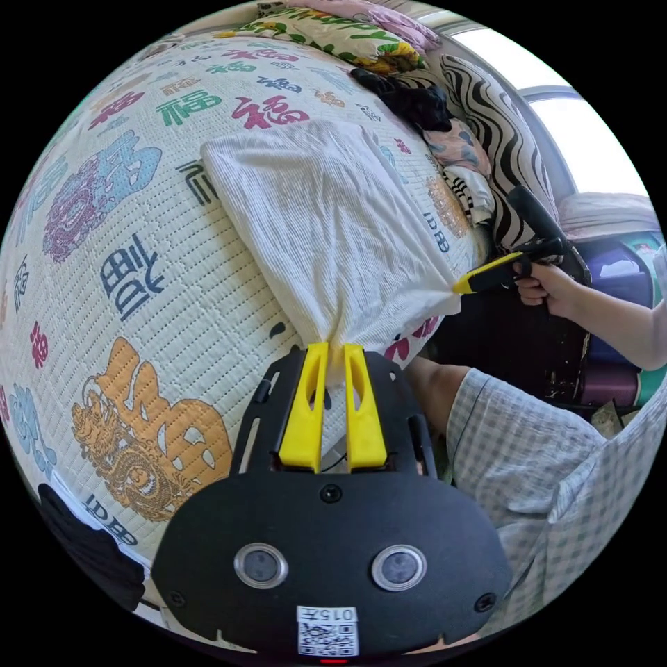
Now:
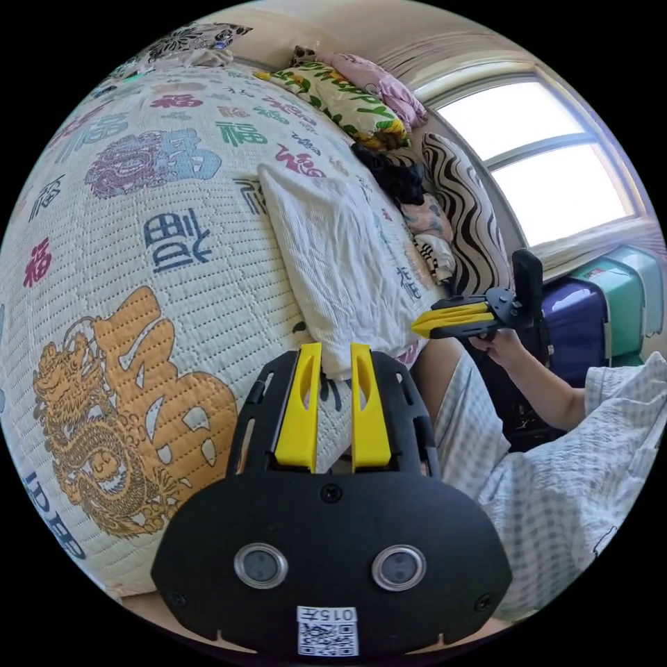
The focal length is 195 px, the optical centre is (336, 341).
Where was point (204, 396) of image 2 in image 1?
[194, 417]
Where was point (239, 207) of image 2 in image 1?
[184, 204]
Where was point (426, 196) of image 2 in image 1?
[454, 121]
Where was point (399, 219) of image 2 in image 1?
[422, 148]
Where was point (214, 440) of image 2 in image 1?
[211, 450]
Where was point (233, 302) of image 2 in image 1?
[198, 325]
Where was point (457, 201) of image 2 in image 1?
[493, 129]
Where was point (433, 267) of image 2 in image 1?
[468, 206]
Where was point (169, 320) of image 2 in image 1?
[147, 362]
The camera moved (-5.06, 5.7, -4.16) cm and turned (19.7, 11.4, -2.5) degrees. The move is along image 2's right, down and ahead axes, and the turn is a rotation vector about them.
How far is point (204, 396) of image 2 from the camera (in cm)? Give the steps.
In image 1: (194, 417)
Lens distortion: too large to triangulate
Depth by eye ≈ 12.0 cm
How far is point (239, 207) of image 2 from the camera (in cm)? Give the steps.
In image 1: (184, 204)
Lens distortion: too large to triangulate
Depth by eye ≈ 16.5 cm
